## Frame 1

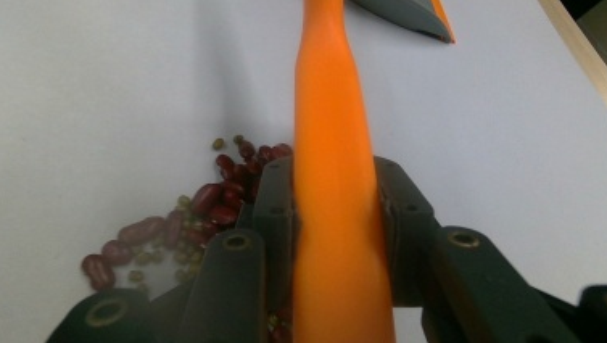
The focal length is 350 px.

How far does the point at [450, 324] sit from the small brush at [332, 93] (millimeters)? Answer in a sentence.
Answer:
The vector from the small brush at [332, 93] to the point at [450, 324] has a length of 58 millimetres.
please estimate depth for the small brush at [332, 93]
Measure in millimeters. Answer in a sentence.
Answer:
The distance from the camera to the small brush at [332, 93] is 91 millimetres.
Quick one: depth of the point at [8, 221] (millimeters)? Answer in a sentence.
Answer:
The estimated depth of the point at [8, 221] from the camera is 124 millimetres.
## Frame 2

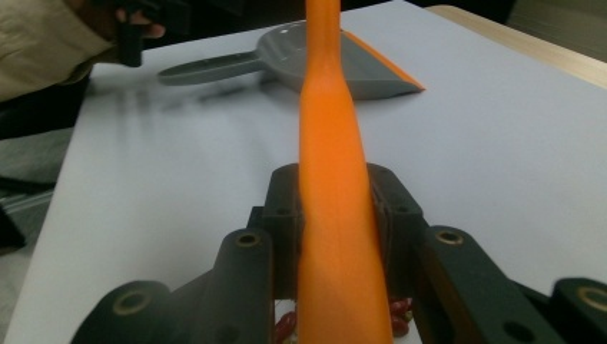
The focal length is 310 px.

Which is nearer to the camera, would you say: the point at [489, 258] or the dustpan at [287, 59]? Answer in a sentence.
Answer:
Between the point at [489, 258] and the dustpan at [287, 59], the one more in the foreground is the point at [489, 258].
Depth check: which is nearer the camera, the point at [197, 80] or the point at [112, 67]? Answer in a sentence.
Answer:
Comparing the point at [197, 80] with the point at [112, 67], the nearer to the camera is the point at [197, 80].
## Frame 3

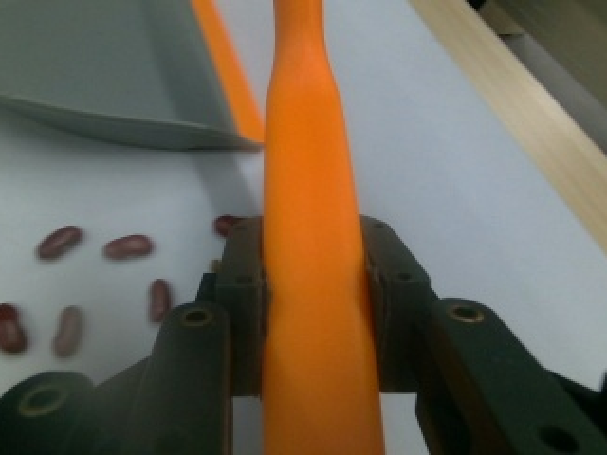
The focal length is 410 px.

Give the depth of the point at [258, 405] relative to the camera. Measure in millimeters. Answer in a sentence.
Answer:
The camera sees the point at [258, 405] at a depth of 120 millimetres.
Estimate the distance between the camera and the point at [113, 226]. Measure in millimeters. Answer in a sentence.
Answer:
From the look of it, the point at [113, 226] is 148 millimetres from the camera.
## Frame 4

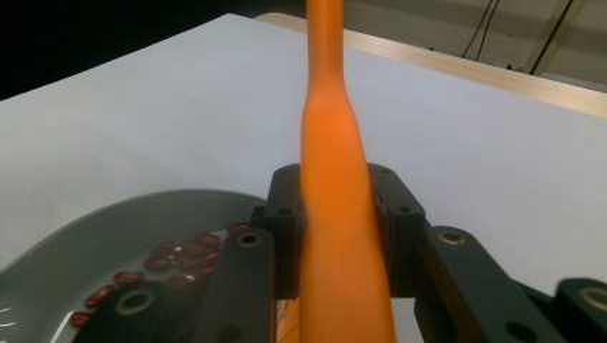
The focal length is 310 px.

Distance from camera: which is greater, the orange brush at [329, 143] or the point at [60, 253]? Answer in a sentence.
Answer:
For the orange brush at [329, 143] versus the point at [60, 253], the deeper object is the point at [60, 253].
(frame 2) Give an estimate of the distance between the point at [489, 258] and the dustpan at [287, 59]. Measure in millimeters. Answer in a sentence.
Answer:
The 3D distance between the point at [489, 258] and the dustpan at [287, 59] comes to 363 millimetres.
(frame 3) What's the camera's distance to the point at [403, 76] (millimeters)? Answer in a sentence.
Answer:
Measured from the camera, the point at [403, 76] is 249 millimetres away.
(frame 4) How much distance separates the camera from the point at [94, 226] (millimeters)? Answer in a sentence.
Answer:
The distance between the lens and the point at [94, 226] is 179 millimetres.
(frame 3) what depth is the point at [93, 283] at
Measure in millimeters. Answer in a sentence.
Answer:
The scene depth at the point at [93, 283] is 135 millimetres.
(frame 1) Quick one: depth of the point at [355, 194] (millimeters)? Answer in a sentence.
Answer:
Along the camera's viewing axis, the point at [355, 194] is 84 millimetres out.
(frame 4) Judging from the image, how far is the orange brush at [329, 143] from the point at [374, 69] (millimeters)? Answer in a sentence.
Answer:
In the real scene, the orange brush at [329, 143] and the point at [374, 69] are separated by 281 millimetres, point to point.
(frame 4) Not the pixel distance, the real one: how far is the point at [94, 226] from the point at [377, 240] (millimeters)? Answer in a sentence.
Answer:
The vector from the point at [94, 226] to the point at [377, 240] has a length of 171 millimetres.
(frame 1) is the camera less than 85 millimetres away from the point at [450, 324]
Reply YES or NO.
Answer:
YES.
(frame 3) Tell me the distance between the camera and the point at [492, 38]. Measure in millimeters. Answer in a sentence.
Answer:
The point at [492, 38] has a depth from the camera of 343 millimetres.
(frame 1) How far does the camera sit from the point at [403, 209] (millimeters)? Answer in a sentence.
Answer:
The camera is separated from the point at [403, 209] by 76 millimetres.
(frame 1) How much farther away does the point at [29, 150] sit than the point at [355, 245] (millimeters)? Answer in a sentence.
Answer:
The distance from the camera to the point at [29, 150] exceeds that to the point at [355, 245] by 60 millimetres.
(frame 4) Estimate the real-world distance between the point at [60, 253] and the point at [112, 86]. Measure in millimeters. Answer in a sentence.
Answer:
The distance of the point at [60, 253] from the point at [112, 86] is about 249 millimetres.
